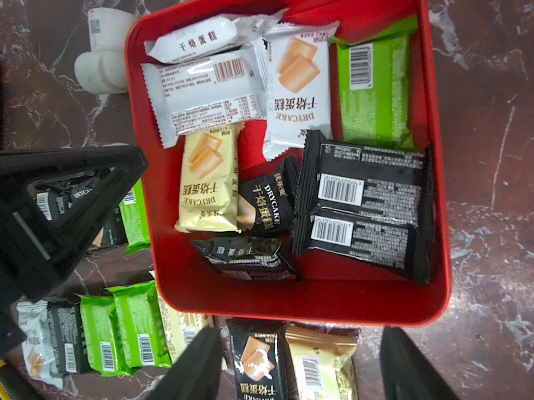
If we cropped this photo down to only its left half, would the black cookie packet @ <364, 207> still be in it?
No
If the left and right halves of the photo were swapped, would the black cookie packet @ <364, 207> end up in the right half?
No
